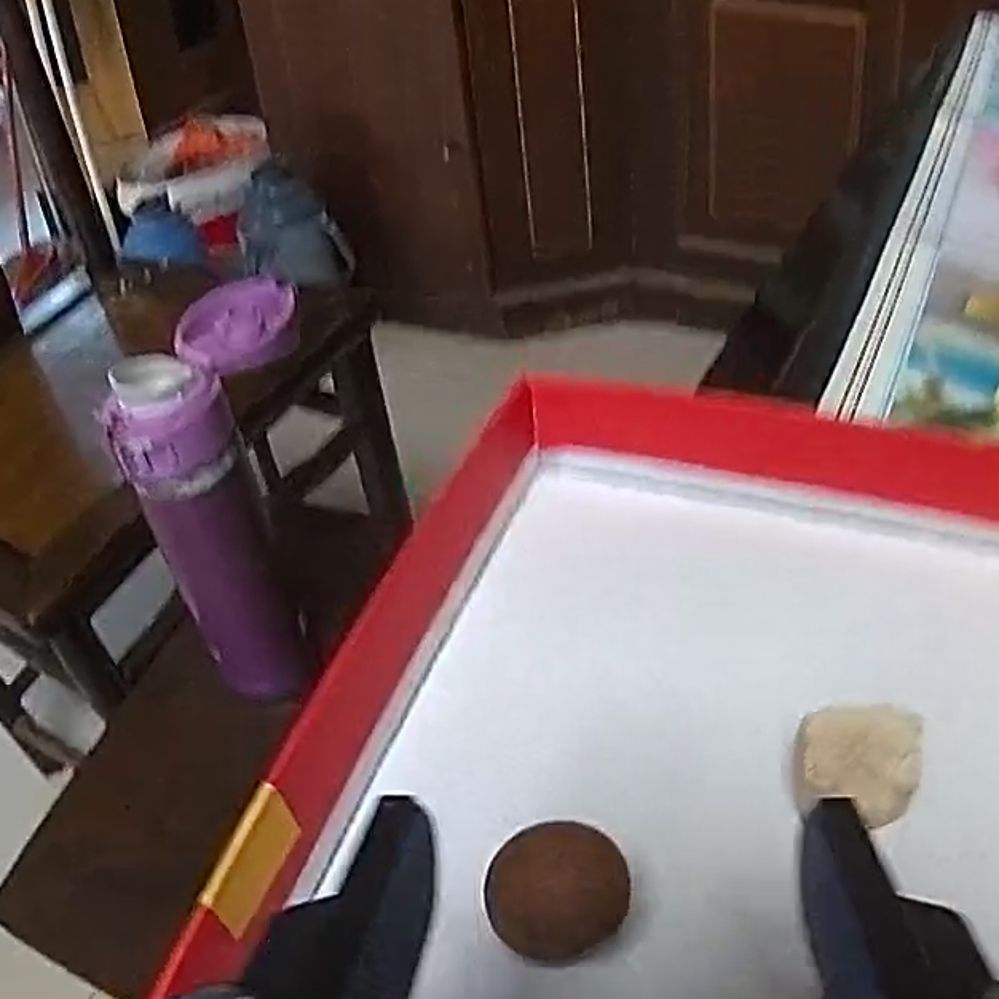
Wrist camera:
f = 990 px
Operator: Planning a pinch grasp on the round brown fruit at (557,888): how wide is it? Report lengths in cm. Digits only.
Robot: 2.4
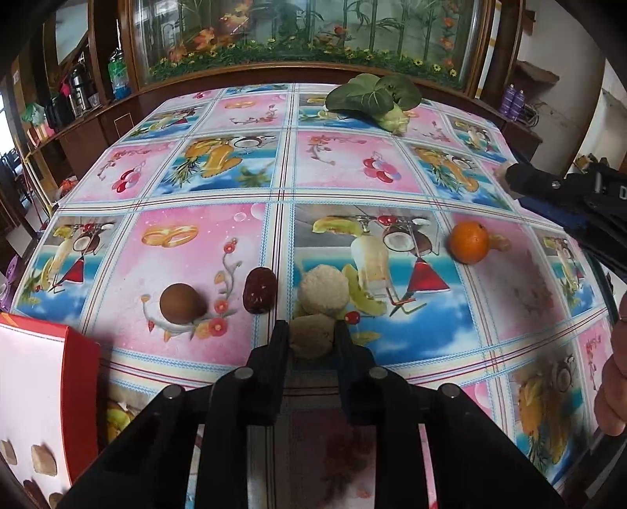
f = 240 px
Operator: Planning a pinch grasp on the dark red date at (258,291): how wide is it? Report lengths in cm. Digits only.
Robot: 1.8
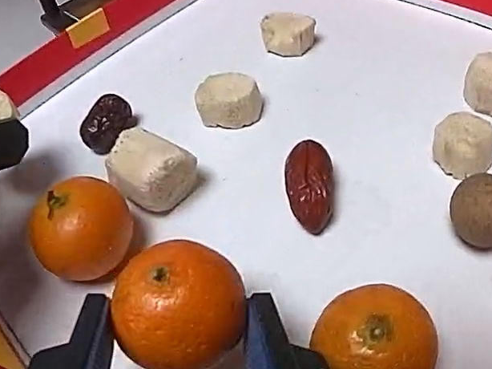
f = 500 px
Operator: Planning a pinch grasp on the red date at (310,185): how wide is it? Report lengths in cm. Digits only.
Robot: 1.6
